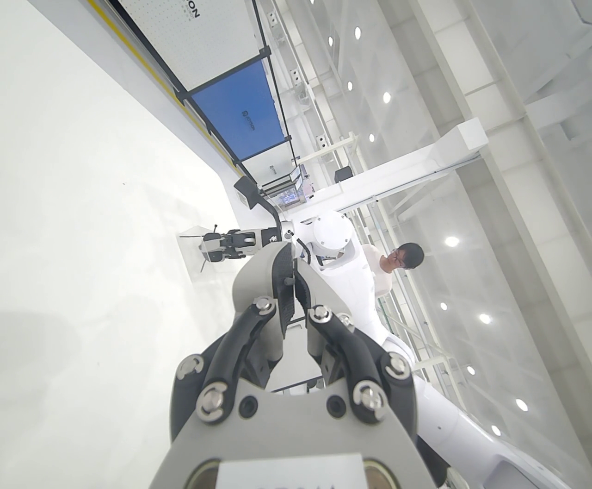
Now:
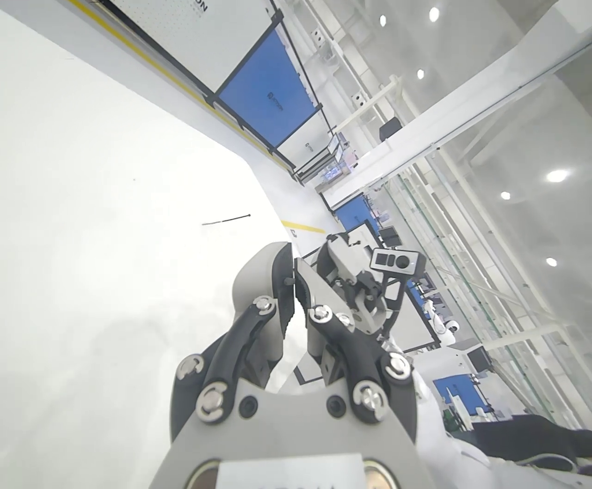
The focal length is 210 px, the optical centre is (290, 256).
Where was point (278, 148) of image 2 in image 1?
[243, 162]
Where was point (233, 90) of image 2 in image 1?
[209, 95]
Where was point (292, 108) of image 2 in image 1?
[263, 130]
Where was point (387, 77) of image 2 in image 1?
[347, 132]
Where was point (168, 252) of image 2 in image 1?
[143, 254]
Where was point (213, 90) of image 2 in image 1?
[187, 89]
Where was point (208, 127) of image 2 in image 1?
[175, 123]
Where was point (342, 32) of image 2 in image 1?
[317, 81]
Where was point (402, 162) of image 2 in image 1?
[349, 204]
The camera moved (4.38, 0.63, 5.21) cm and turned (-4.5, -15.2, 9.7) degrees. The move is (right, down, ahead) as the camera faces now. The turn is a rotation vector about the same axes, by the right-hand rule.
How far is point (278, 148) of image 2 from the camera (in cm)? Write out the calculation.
Same point in image 1: (243, 162)
Lens distortion: small
With the camera's turn undone = (243, 162) rotated by (4.5, 15.2, -9.7) degrees = (282, 150)
Disparity in x = 282 - 278 = 4 px, too small to triangulate
Depth by eye ≈ 289.2 cm
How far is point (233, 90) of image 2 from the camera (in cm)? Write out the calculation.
Same point in image 1: (209, 95)
Lens distortion: small
With the camera's turn undone = (209, 95) rotated by (4.5, 15.2, -9.7) degrees = (239, 93)
Disparity in x = 239 - 233 = 6 px, too small to triangulate
Depth by eye ≈ 192.6 cm
